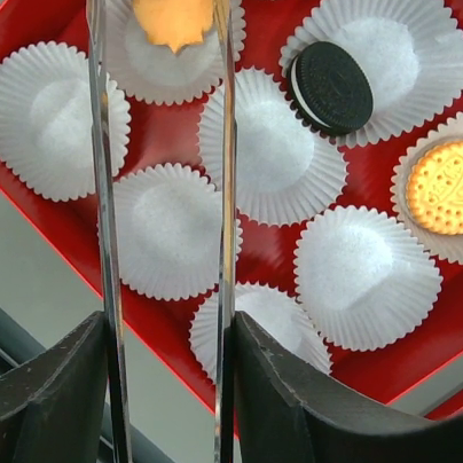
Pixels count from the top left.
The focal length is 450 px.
Prompt: How wide is the white paper cup seen at <368, 283> where the fingers would close on it (mm)? Answer in a sentence.
Response: In reality, the white paper cup seen at <368, 283> is 65mm wide.

Prompt: Any idea how far the orange chip cookie seen at <174, 9> is from the white paper cup seen at <368, 283> (mm)? Answer in a sentence.
Response: The white paper cup seen at <368, 283> lies at a distance from the orange chip cookie seen at <174, 9> of about 174mm.

